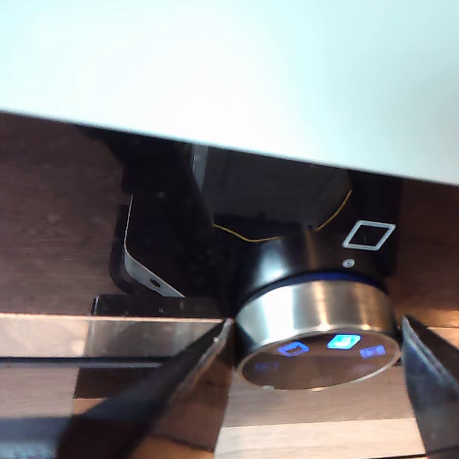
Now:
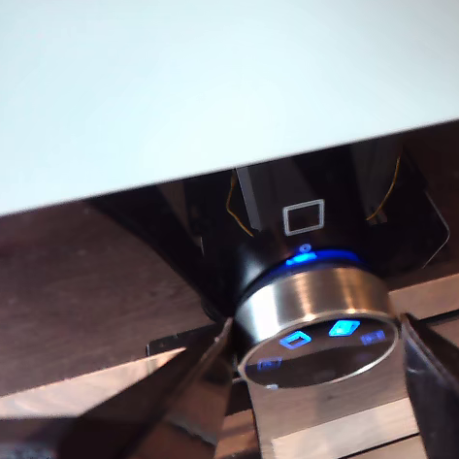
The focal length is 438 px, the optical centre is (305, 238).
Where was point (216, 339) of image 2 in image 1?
on the gripper
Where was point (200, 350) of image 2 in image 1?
on the gripper
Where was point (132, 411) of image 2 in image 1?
on the gripper
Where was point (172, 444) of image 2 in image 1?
on the gripper
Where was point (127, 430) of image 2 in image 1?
on the gripper
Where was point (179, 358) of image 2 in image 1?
on the gripper
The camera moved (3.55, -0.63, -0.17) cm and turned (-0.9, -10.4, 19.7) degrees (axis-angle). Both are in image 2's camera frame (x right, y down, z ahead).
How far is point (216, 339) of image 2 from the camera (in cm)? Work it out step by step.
Match in image 1: it moves with the camera, so can't triangulate
Depth by eye: about 11.5 cm
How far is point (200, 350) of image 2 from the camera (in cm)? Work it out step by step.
Match in image 1: it moves with the camera, so can't triangulate
Depth by eye: about 10.8 cm
